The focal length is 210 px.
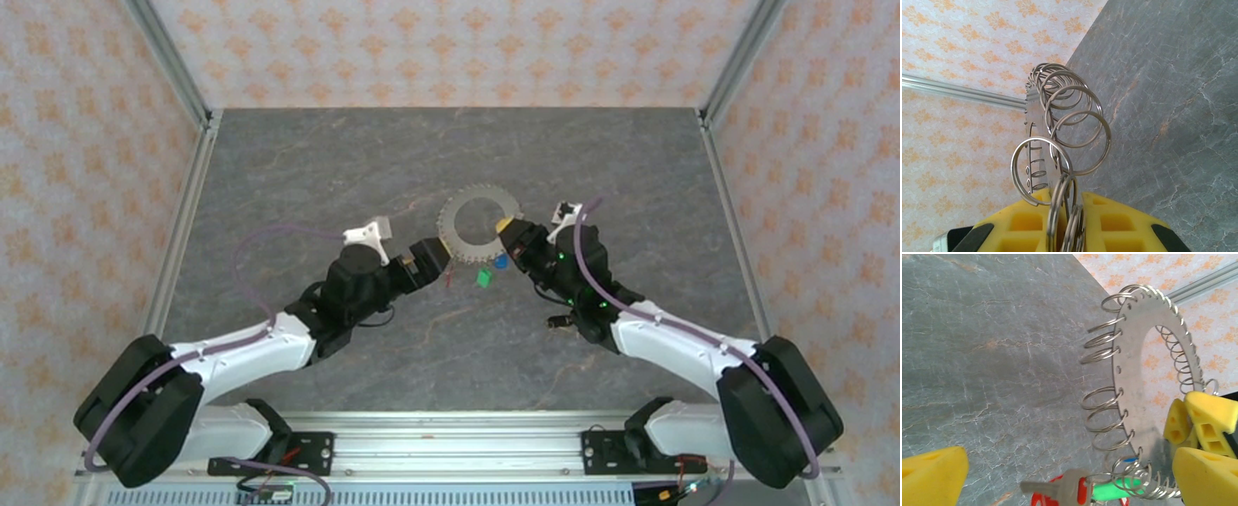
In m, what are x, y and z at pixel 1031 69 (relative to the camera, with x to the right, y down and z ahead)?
(-0.136, -0.187, 0.692)

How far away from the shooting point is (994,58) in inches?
25.59

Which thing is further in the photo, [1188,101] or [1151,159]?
[1151,159]

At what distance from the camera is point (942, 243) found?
0.703ft

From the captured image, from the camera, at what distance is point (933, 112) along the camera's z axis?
0.722 meters

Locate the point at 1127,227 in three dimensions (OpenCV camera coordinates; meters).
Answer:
(0.019, 0.036, 0.071)

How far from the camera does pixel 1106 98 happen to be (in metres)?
0.401

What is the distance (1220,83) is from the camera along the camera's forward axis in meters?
0.207

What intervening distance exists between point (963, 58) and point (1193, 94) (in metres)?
0.660

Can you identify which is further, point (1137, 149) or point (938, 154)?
point (938, 154)

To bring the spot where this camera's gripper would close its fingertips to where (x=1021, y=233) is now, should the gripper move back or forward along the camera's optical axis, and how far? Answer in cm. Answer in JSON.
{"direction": "back", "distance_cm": 3.4}

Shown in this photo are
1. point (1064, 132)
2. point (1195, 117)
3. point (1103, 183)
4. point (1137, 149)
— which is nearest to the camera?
point (1195, 117)

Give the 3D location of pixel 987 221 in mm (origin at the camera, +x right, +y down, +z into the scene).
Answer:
(-27, 31, 65)

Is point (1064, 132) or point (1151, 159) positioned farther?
point (1064, 132)

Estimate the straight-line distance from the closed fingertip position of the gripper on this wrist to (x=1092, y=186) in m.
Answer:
0.316

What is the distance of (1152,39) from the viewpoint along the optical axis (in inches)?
12.11

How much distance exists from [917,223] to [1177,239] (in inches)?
29.67

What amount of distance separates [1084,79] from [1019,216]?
0.461 metres

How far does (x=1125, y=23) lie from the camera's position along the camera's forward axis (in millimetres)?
382

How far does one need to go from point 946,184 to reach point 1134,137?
2.062 feet

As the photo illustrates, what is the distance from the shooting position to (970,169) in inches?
27.65

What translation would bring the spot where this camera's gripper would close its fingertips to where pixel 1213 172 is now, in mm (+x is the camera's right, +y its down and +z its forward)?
(138, 13, 106)

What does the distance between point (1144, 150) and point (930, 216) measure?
0.655 metres

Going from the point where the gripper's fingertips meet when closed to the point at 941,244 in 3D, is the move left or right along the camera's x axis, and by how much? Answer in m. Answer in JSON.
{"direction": "left", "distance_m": 0.137}

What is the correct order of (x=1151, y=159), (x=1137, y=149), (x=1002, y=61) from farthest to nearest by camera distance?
(x=1002, y=61)
(x=1137, y=149)
(x=1151, y=159)

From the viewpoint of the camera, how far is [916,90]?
0.725 meters

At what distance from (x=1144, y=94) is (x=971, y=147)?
645 mm
